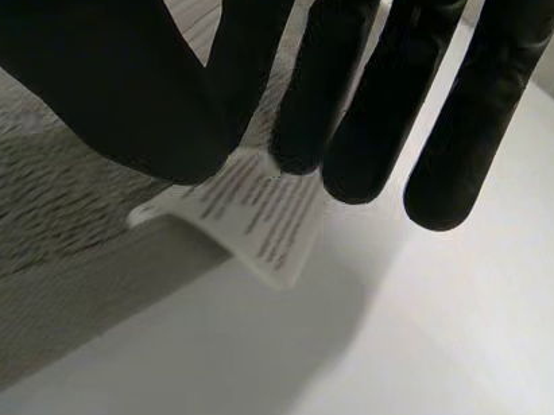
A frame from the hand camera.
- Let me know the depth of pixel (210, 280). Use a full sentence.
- Measured from the camera, pixel (210, 280) is 5.6 inches away.
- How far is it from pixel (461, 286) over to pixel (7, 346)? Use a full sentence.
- From pixel (461, 286) to pixel (7, 346) it is 6.2 inches.
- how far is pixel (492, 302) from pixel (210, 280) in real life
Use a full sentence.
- The estimated distance from pixel (492, 302) to pixel (210, 280) is 4.8 inches.
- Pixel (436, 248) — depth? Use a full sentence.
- The distance between the lens and pixel (436, 248) is 8.3 inches.
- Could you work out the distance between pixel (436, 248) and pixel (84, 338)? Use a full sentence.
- Measured point to point, pixel (436, 248) and pixel (84, 338) are 5.7 inches apart.
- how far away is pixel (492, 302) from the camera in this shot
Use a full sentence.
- Pixel (492, 302) lies at roughly 8.2 inches from the camera.
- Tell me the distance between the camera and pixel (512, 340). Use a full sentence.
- The camera's distance to pixel (512, 340) comes out to 7.8 inches.
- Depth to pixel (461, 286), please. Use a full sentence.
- The z-distance from the camera to pixel (461, 286) is 8.0 inches.
